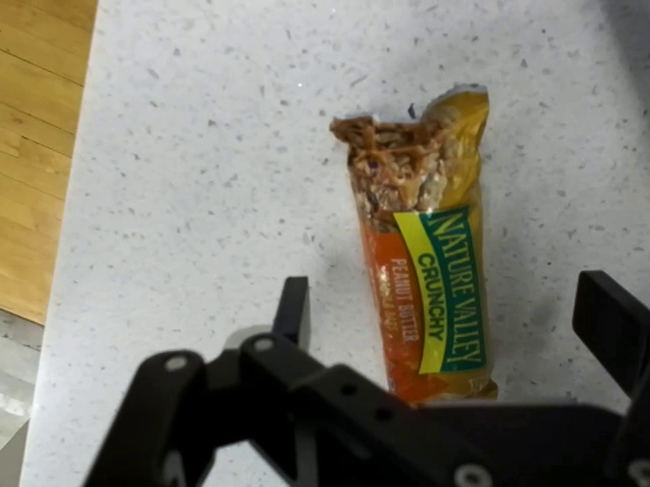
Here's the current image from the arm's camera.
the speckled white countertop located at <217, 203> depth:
19 centimetres
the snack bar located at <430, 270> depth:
16 centimetres
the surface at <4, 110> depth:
114 centimetres
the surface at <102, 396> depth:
25 centimetres
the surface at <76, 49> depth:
106 centimetres
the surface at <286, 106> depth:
17 centimetres
